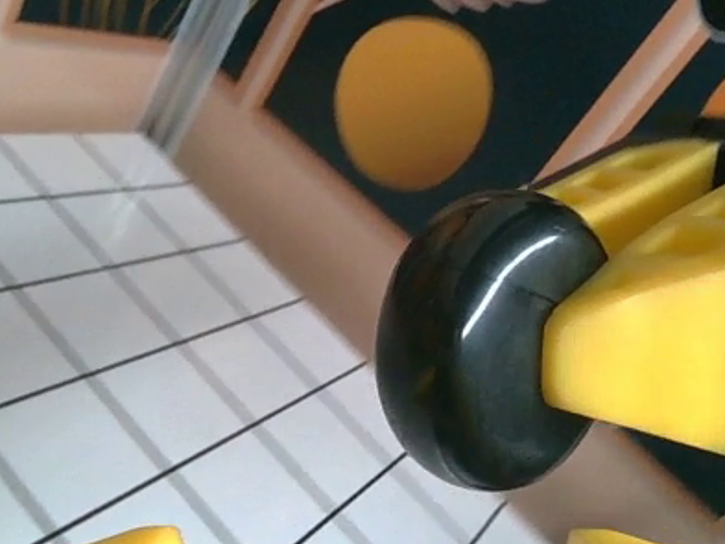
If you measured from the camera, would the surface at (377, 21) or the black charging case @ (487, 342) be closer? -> The black charging case @ (487, 342) is closest.
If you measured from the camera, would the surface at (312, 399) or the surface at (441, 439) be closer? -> The surface at (441, 439) is closest.
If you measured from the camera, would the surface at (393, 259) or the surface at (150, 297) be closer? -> The surface at (150, 297) is closest.
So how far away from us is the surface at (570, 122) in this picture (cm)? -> It's roughly 69.8 cm from the lens.
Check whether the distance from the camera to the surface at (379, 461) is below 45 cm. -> No
